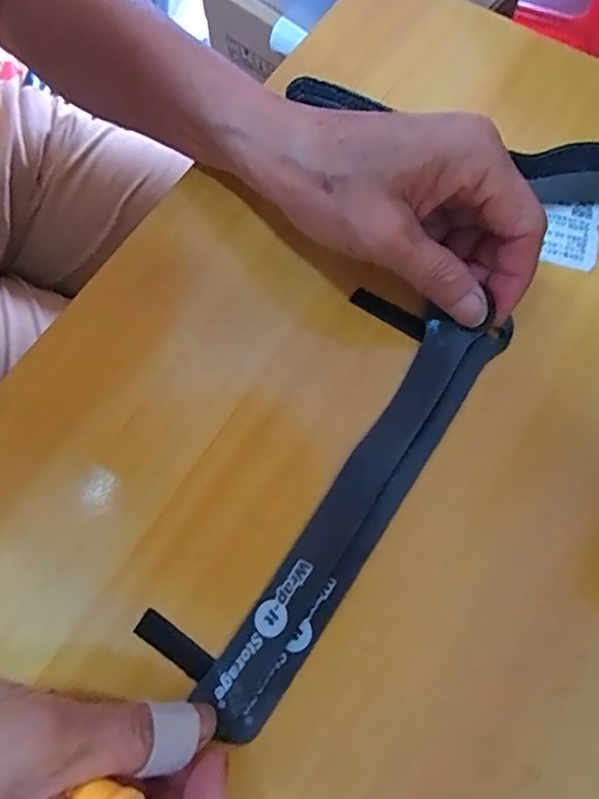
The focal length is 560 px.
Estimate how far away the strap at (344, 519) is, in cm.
22.7
